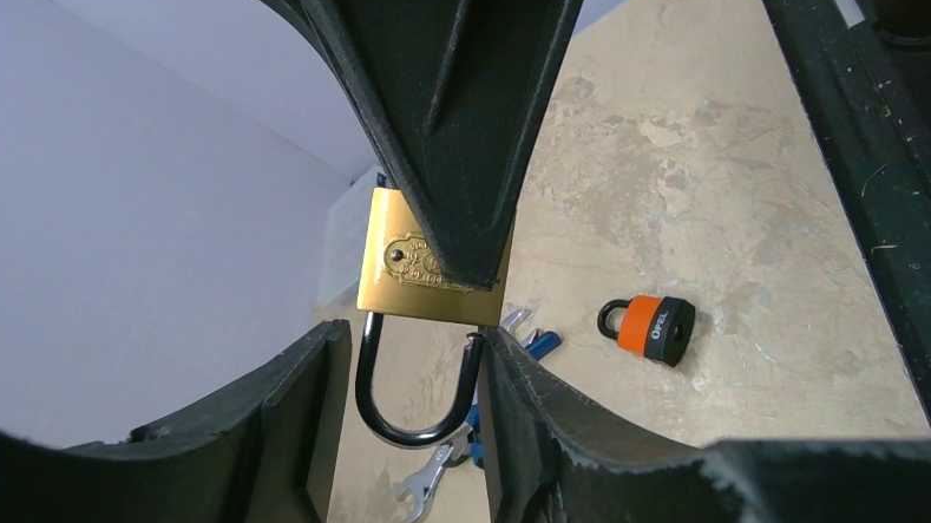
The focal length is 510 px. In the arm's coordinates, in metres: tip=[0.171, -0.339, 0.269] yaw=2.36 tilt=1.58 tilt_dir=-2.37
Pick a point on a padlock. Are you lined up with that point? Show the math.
Padlock: at (657, 320)
Going straight down, the gripper lands at: (776, 507)
Error right in the image ≈ -0.015 m
Error up in the image ≈ 0.117 m
Image right, in the arm's axes = (cos(yaw), sin(yaw)) = (cos(2.36), sin(2.36)) = (-0.710, 0.704)
Image up, in the arm's axes = (-sin(yaw), cos(yaw)) = (-0.704, -0.710)
Move = error right × image right + error up × image up = -0.015 × (-0.710, 0.704) + 0.117 × (-0.704, -0.710) = (-0.072, -0.094) m
Goal = tip + move = (0.171, -0.339) + (-0.072, -0.094) = (0.099, -0.433) m
Distance to move = √((-0.072)² + (-0.094)²) = 0.118 m
Lined up (within 0.02 m)? 0.118 ≥ 0.02, so no
